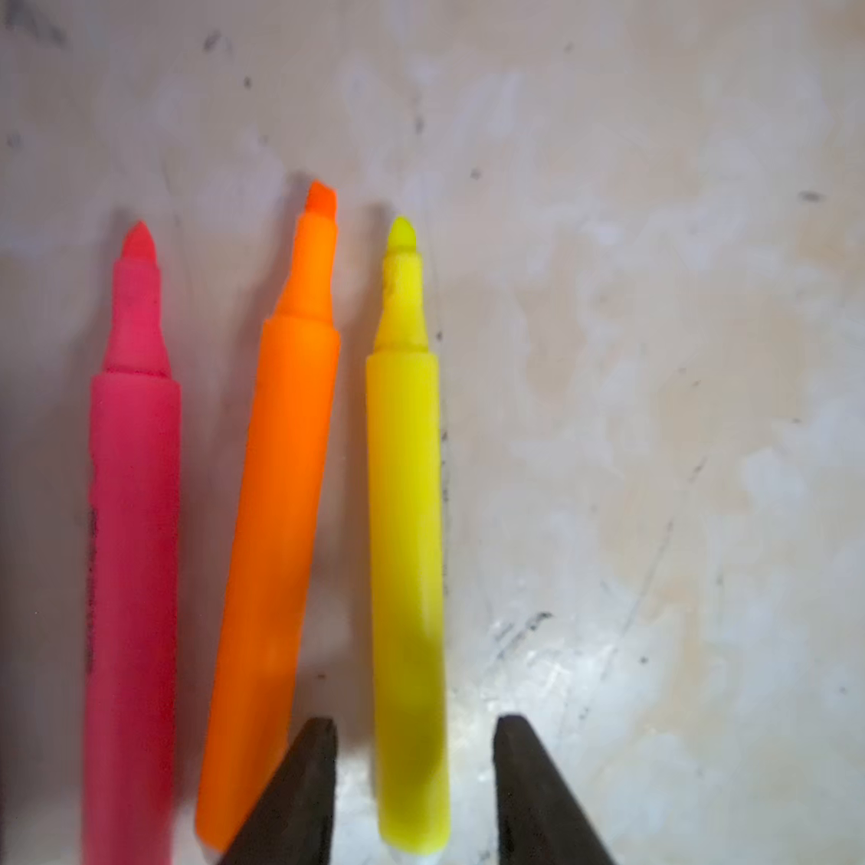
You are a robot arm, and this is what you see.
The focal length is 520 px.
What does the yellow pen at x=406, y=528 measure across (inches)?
0.5 inches

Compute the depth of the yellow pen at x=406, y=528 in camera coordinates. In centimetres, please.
9.9 centimetres

